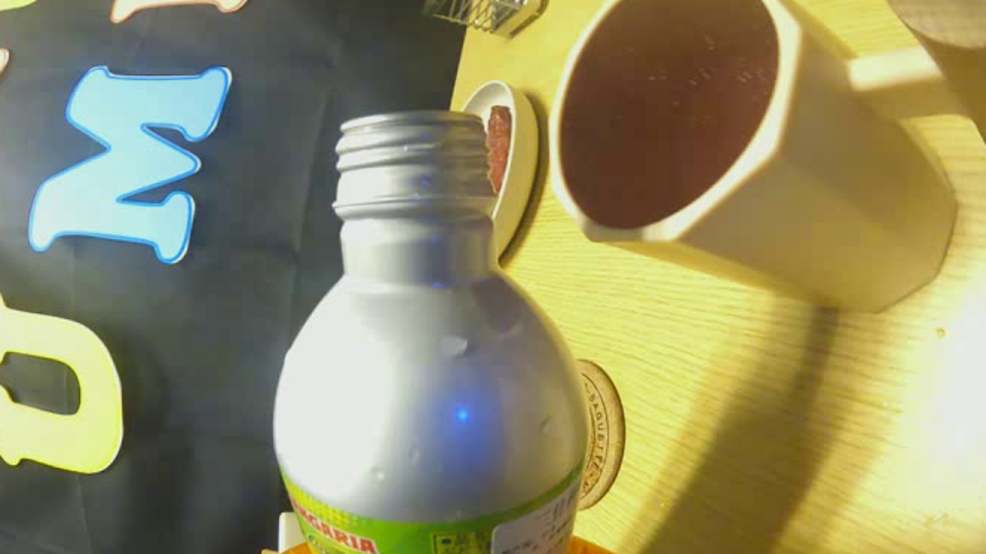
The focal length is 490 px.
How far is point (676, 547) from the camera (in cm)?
17.5
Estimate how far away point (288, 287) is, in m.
0.63
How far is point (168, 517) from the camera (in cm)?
63.0
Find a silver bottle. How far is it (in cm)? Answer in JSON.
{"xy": [432, 419], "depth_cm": 7.5}
